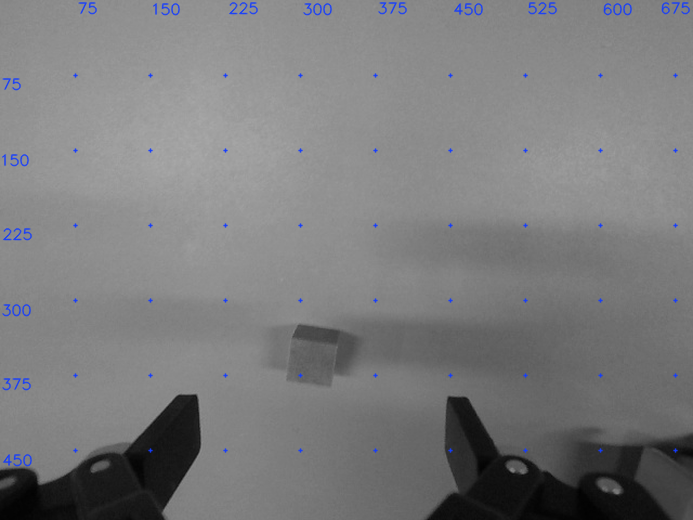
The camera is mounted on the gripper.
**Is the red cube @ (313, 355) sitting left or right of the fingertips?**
left

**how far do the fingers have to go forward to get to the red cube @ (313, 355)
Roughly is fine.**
15cm

